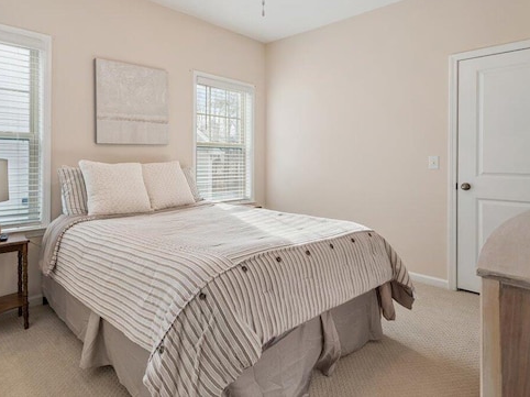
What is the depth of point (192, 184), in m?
3.453
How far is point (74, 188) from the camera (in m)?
2.728
